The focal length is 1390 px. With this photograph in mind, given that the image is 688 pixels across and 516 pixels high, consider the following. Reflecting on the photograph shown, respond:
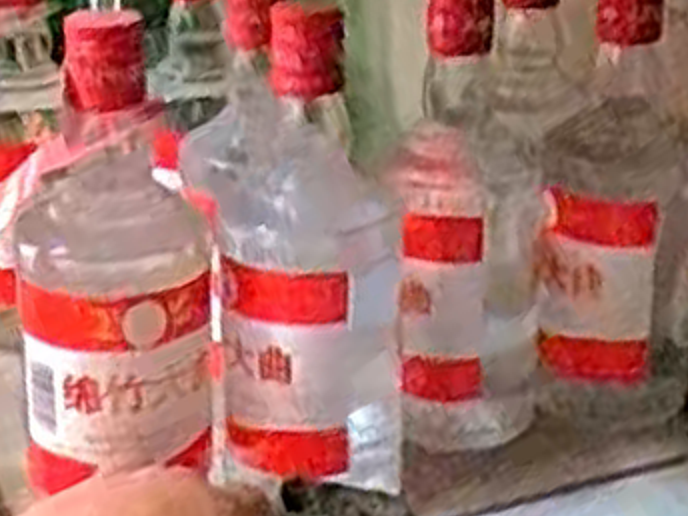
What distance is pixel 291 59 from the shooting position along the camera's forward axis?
0.54 meters

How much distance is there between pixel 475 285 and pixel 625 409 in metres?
0.11

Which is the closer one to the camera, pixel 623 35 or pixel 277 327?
pixel 277 327

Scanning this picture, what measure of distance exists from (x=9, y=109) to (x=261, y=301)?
0.23m

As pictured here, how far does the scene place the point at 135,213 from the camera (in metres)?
0.55

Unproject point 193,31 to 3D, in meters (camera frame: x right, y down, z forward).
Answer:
(-0.082, -0.123, 0.753)

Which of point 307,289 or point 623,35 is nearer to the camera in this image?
point 307,289

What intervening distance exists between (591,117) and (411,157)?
99mm

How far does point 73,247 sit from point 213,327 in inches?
2.47

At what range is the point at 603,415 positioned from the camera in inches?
26.57

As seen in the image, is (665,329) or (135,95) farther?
(665,329)

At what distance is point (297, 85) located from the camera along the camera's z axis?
1.786ft

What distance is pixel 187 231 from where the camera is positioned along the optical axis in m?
0.55

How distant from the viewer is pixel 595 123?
65.2cm

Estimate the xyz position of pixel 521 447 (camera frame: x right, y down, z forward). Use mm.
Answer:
(85, 91, 673)

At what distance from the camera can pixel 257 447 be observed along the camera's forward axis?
580 mm

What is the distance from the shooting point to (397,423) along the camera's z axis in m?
0.64

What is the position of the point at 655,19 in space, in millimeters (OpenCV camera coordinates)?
(141, -108, 624)

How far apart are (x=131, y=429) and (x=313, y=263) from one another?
9.7 centimetres

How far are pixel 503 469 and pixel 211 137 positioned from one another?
0.21 metres

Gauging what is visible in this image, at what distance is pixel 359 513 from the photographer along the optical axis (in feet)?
1.87
